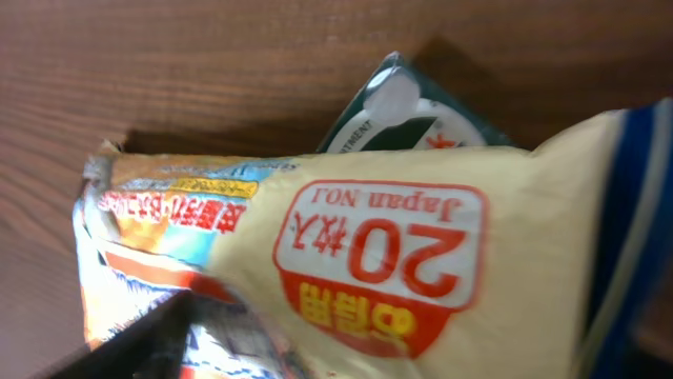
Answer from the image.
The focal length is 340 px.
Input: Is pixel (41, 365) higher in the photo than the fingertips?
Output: no
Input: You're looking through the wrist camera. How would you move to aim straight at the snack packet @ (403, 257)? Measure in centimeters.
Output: 1.2 cm to the right, 3.7 cm up
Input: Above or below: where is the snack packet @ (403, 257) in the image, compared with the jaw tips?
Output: above
